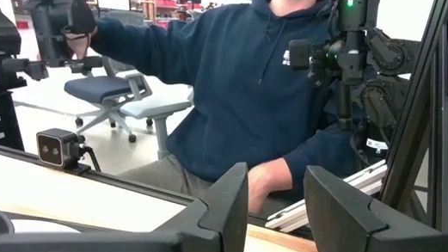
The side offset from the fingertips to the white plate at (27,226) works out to 9.4 inches left.
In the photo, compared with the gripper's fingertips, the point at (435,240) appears lower.
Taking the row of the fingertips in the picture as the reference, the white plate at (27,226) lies below it.
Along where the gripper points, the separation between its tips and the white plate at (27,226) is 5.2 inches.
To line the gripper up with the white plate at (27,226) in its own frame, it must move 5.3 inches down.
